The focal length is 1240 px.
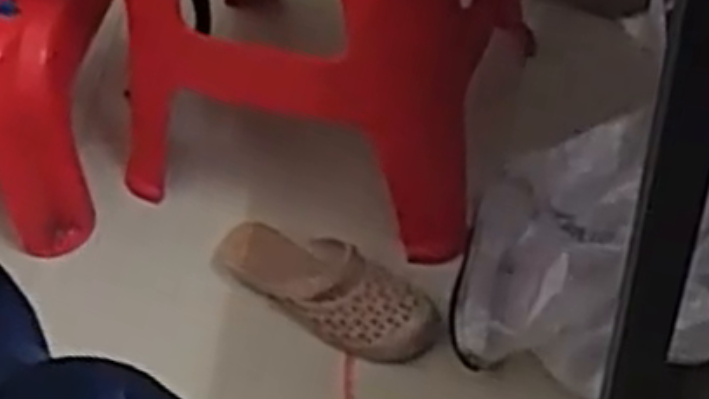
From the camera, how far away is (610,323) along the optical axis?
1070 millimetres

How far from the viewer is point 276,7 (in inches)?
61.94

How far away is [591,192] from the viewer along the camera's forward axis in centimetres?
115.6

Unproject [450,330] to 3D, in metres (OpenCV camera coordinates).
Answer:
(0.088, 0.120, 1.138)

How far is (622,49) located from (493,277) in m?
0.47

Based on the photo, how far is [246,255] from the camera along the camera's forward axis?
3.982 ft

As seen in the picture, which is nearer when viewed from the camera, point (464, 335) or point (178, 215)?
point (464, 335)

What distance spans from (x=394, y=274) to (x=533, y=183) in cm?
16.6

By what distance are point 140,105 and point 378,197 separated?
0.889 feet

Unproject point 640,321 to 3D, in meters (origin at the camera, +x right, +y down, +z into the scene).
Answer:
(0.239, 0.102, 1.038)

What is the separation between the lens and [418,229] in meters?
1.32

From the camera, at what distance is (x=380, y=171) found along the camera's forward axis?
1.32m

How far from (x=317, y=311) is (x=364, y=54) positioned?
24.9cm

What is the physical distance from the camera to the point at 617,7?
1484mm

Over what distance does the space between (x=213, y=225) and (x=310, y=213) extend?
0.13 m

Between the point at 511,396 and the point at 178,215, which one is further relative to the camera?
the point at 178,215

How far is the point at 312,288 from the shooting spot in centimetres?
117.4

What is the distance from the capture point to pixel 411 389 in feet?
3.80

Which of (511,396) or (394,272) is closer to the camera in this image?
(511,396)

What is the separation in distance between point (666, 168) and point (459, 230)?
300 mm

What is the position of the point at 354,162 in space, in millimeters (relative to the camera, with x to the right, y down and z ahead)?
(0, -40, 1354)
